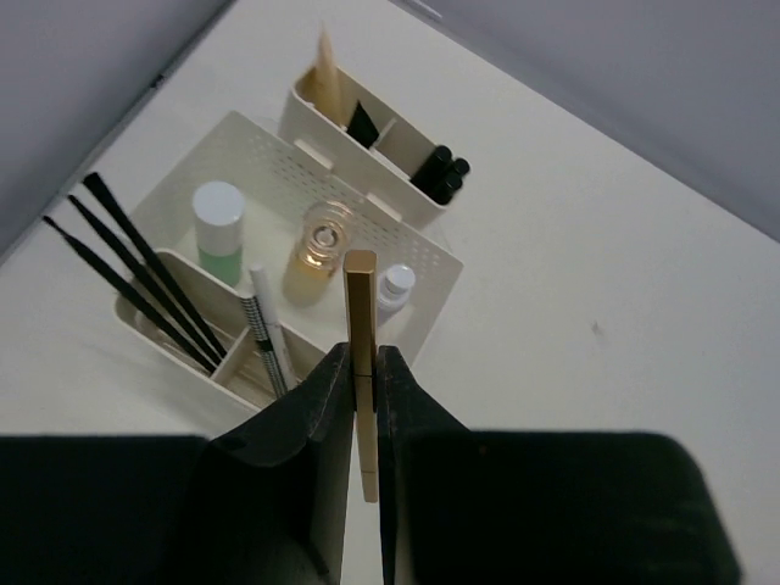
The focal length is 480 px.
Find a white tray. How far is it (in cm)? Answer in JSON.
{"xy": [274, 159], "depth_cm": 34.2}
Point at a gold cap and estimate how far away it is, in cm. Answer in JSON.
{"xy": [319, 244], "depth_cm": 30.8}
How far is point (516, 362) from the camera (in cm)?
44.2
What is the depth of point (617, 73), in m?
0.55
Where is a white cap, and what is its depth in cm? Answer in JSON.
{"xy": [393, 287], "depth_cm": 31.0}
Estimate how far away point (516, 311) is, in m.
0.46
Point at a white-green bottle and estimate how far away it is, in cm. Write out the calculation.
Position in the image: (219, 226)
Endpoints: (195, 234), (241, 234)
Apparent size = 241 − 195 = 46 px
Real size ≈ 2.7 cm
Depth = focal length × real size ÷ apparent size = 480 × 2.7 ÷ 46 = 28.2 cm
